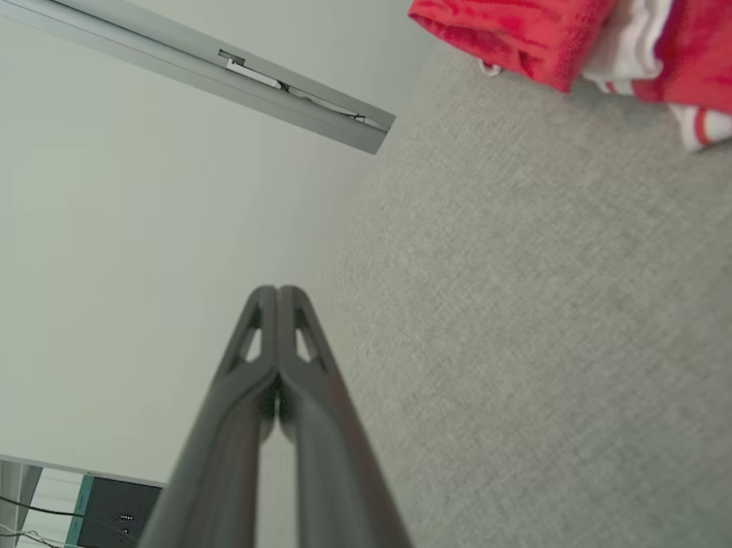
(1) the depth at the spot at pixel [311, 41]? Answer in mm.
Solution: Its depth is about 599mm.
(2) Range to the spot at pixel [84, 216]? Answer in mm.
Solution: Close to 679mm.
(3) Say the depth of the spot at pixel [487, 455]. Answer in mm.
Solution: Roughly 186mm.
